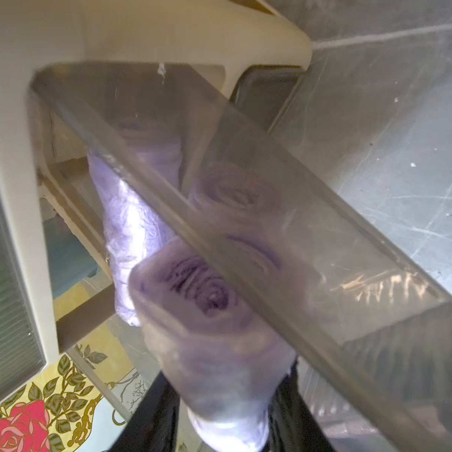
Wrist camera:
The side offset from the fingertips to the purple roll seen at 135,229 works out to 3.6 cm left.
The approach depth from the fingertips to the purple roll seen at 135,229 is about 3.7 cm.
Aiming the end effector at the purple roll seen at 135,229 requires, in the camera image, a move up.
